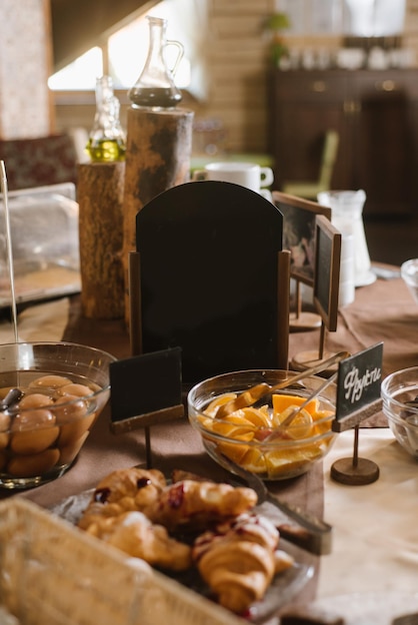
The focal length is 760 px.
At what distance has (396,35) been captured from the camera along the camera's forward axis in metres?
6.79

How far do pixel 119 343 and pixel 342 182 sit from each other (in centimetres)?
533

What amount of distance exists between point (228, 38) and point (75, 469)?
6.44m

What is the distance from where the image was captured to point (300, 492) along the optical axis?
971 millimetres

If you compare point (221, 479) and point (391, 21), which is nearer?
point (221, 479)

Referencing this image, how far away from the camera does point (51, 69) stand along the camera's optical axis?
364 centimetres

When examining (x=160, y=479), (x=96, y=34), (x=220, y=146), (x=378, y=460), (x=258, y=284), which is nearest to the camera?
(x=160, y=479)

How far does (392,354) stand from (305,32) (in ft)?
19.3

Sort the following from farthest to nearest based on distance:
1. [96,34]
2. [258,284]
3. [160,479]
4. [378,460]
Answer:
[96,34], [258,284], [378,460], [160,479]

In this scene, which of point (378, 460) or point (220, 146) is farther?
point (220, 146)

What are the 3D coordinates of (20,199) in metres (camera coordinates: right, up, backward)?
(-0.48, 0.29, -1.92)

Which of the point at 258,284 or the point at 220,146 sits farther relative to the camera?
the point at 220,146

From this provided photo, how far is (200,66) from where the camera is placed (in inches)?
276

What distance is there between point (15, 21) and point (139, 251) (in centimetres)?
253

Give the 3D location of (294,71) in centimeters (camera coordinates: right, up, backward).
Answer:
(71, 202, -630)

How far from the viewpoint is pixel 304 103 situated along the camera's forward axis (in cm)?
642

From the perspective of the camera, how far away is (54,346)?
1185 mm

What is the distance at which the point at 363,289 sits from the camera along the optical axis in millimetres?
2033

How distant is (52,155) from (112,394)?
238cm

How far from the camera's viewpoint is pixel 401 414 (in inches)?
40.9

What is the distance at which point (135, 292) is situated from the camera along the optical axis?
1269mm

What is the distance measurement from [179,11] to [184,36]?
0.22 meters

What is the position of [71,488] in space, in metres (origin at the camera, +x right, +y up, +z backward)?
(-0.18, -0.23, -0.98)
